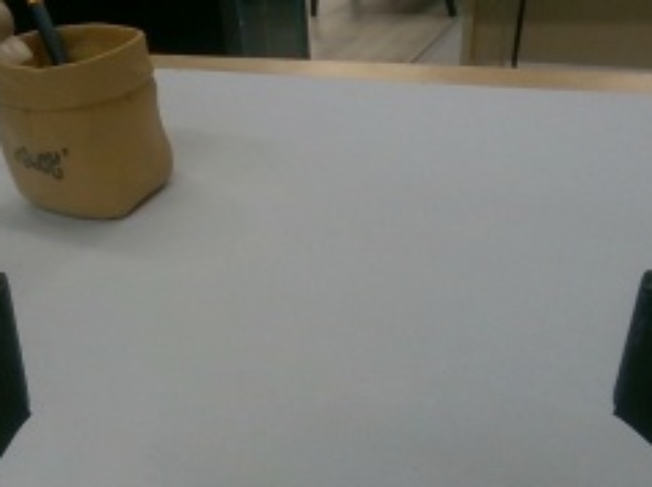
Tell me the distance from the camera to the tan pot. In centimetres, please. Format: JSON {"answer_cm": 27.2}
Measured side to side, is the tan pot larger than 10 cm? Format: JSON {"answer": false}
